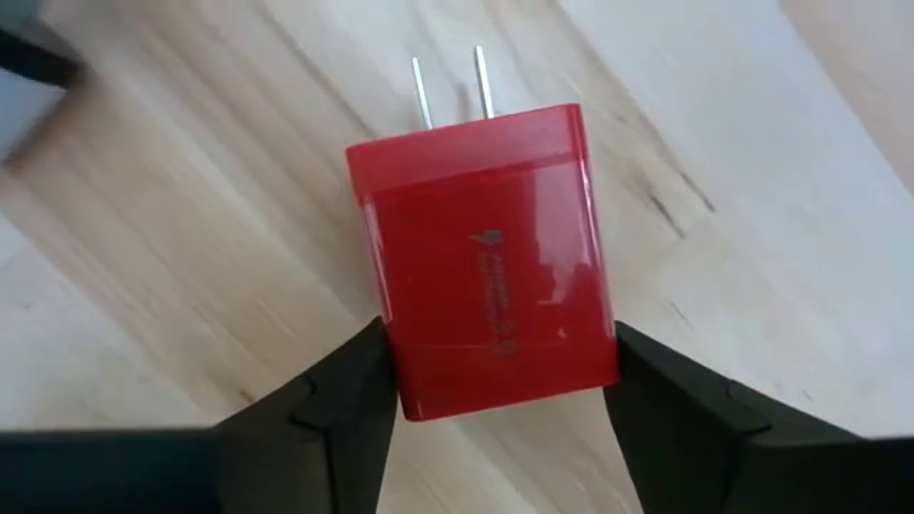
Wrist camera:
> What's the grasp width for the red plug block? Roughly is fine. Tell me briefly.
Probably around 42 millimetres.
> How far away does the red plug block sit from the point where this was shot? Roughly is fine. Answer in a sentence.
The camera is 84 millimetres from the red plug block.
